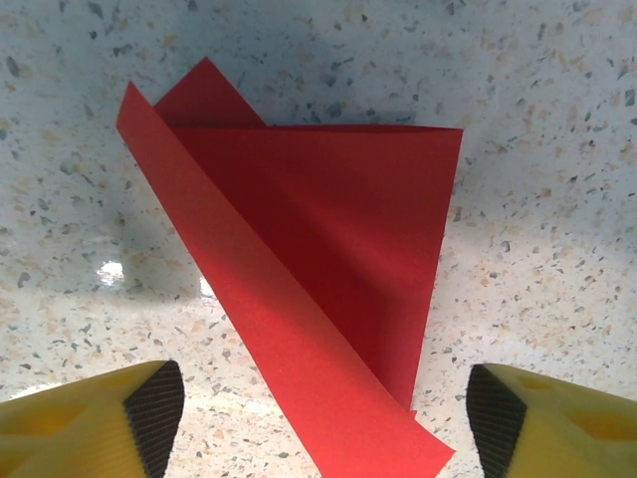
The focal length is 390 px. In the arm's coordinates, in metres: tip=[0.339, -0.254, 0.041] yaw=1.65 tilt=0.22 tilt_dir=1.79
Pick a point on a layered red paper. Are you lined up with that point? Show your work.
Layered red paper: at (311, 226)
Going straight down, the gripper lands at: (310, 334)
Gap right in the image: about 0.001 m
Gap up in the image: about 0.030 m
Image right, in the arm's axes = (cos(yaw), sin(yaw)) = (cos(1.65), sin(1.65)) = (-0.079, 0.997)
Image up, in the arm's axes = (-sin(yaw), cos(yaw)) = (-0.997, -0.079)
Move = gap right * image right + gap up * image up = 0.001 * (-0.079, 0.997) + 0.030 * (-0.997, -0.079) = (-0.030, -0.001) m
Goal = tip + move = (0.339, -0.254) + (-0.030, -0.001) = (0.309, -0.255) m
Length of the move = sqrt((-0.030)^2 + (-0.001)^2) = 0.030 m
Lined up (within 0.02 m)? 0.030 >= 0.02, so no
